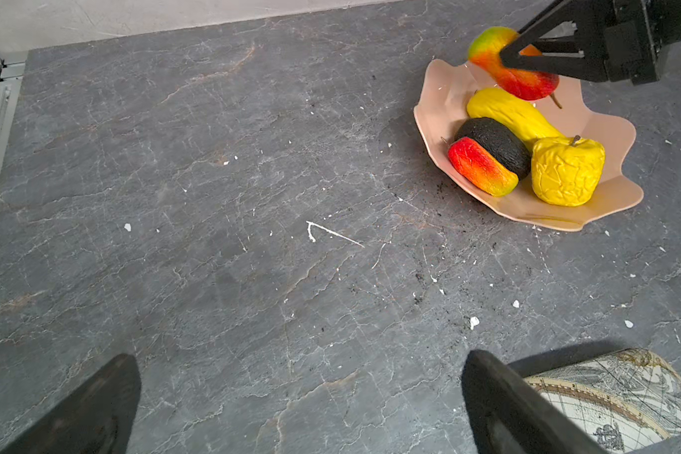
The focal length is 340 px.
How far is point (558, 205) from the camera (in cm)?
37.9
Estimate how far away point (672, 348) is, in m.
0.332
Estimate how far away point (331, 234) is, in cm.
37.7
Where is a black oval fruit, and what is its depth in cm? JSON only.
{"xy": [493, 136], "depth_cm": 39.4}
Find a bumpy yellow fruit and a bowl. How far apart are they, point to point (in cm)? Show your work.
Bumpy yellow fruit: pixel (567, 159), depth ≈ 35.9 cm
Bowl: pixel (450, 84), depth ≈ 45.3 cm
Offset in the image plane ≈ 13.2 cm
Depth offset = 45.3 − 35.9 = 9.4 cm
Straight-line distance = √(offset in the image plane² + depth offset²) = √(13.2² + 9.4²) = 16.2 cm
